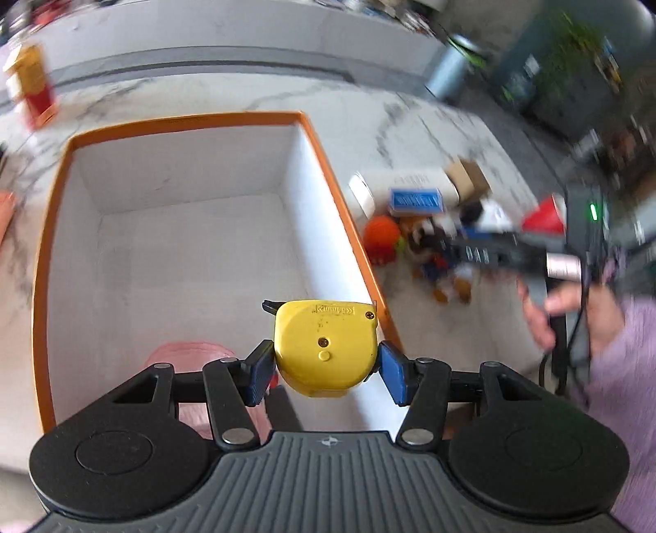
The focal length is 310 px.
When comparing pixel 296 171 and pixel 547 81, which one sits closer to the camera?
pixel 296 171

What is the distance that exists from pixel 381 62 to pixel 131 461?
2.039 metres

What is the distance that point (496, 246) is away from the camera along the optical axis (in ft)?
0.739

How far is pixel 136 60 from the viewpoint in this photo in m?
1.005

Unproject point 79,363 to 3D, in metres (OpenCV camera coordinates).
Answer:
(-0.180, 0.065, 0.160)

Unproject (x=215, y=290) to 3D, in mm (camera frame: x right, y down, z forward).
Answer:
(-105, 15, 274)

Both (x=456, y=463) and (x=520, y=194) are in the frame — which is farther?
(x=520, y=194)

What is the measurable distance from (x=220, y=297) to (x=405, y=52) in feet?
6.317

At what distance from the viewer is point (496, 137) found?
162.3 centimetres

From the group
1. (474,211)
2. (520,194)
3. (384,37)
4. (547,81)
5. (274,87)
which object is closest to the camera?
(474,211)

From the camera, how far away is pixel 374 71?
4.910 feet

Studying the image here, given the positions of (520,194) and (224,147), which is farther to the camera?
(520,194)

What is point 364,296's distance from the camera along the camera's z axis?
7.73 inches

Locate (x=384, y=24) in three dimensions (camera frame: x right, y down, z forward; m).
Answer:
(0.323, -1.417, 1.281)

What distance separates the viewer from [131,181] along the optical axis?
23.8 cm

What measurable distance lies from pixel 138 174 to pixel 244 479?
27.9 cm

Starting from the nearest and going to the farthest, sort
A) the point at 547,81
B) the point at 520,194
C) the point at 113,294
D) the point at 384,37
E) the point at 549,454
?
the point at 549,454
the point at 113,294
the point at 520,194
the point at 384,37
the point at 547,81

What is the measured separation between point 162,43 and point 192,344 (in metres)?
1.693

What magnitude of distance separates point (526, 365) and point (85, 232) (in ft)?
1.778

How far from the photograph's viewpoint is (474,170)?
0.406 meters

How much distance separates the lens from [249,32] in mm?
1181

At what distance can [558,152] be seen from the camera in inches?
84.33

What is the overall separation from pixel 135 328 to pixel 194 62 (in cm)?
142.6
